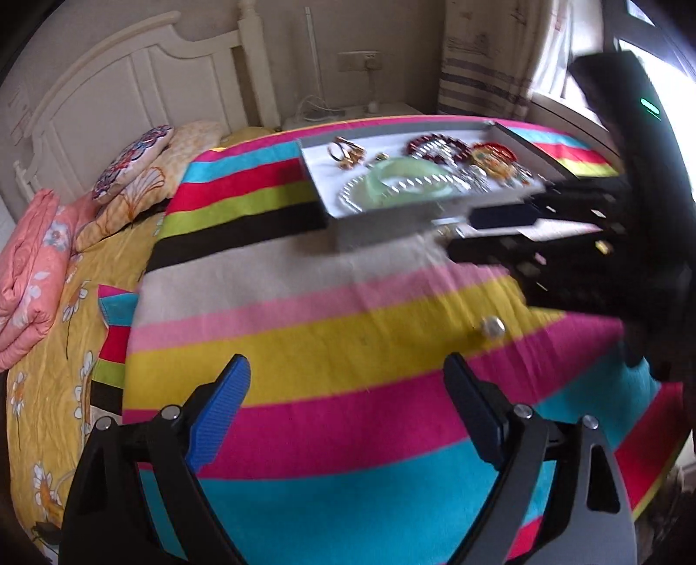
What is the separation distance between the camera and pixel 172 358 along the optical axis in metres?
0.15

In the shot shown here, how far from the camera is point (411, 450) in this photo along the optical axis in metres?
0.11

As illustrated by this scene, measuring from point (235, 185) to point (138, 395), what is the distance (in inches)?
9.58

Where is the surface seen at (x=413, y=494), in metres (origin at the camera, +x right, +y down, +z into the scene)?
(0.032, 0.100, 0.097)

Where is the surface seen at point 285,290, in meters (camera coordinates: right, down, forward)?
(-0.042, 0.003, 0.179)

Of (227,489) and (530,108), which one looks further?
(530,108)

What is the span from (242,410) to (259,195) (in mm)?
210

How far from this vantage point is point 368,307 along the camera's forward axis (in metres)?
0.16

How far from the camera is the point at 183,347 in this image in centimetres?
15.6

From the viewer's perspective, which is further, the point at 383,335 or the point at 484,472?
the point at 383,335

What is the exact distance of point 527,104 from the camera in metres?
0.47

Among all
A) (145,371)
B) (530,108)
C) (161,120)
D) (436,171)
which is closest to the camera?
(145,371)

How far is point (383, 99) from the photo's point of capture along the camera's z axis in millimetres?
915

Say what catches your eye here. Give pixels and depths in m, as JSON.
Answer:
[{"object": "tray", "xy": [383, 226], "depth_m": 0.184}]

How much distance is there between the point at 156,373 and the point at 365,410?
0.467 feet

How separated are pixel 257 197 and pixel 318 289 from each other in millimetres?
143

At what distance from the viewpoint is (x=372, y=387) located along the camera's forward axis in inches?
5.29

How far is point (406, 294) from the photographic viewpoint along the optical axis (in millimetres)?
168
